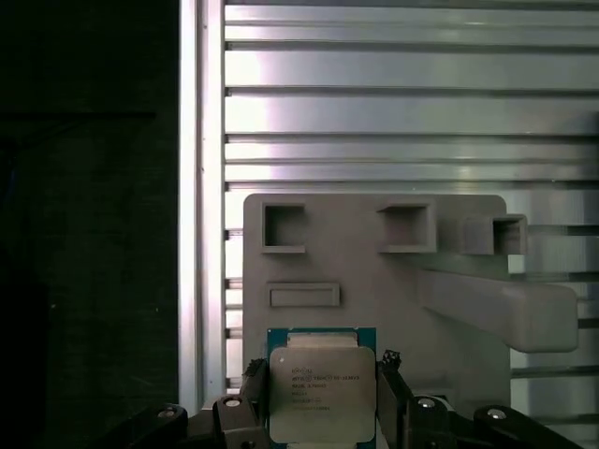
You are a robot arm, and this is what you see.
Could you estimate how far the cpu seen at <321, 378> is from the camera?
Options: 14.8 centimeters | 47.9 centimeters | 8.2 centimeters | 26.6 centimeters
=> 14.8 centimeters
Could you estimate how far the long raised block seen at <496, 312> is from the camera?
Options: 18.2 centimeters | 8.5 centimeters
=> 18.2 centimeters
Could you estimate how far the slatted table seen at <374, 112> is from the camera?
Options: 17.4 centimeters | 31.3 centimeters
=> 31.3 centimeters
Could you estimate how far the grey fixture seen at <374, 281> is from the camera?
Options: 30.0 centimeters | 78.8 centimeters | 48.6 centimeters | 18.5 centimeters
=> 30.0 centimeters
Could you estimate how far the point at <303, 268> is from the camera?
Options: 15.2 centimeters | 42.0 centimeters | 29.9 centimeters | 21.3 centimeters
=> 29.9 centimeters
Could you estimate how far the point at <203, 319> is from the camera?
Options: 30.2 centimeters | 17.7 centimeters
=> 30.2 centimeters
